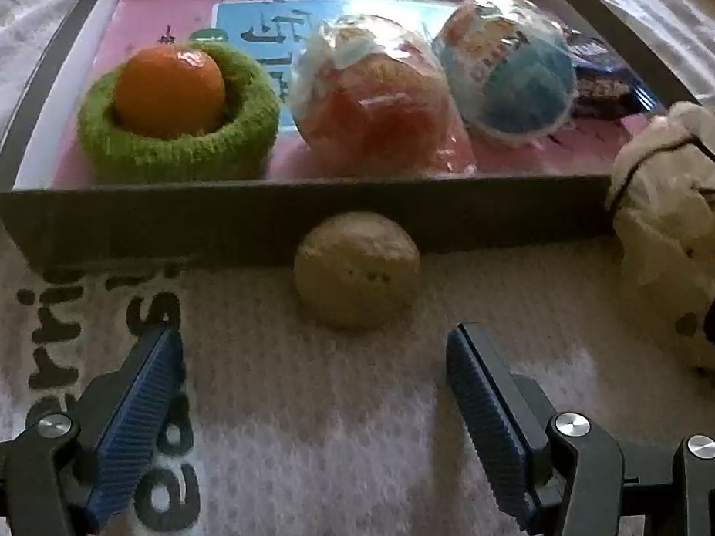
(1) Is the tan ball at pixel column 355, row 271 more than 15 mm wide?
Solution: yes
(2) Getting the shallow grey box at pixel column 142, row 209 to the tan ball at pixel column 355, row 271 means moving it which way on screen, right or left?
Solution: right
